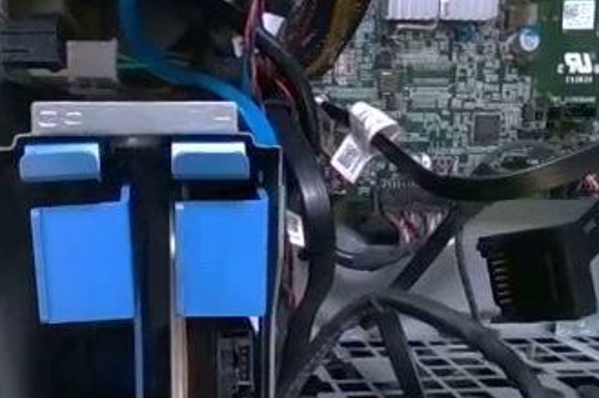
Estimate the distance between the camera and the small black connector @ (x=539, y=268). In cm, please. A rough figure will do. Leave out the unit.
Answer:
11
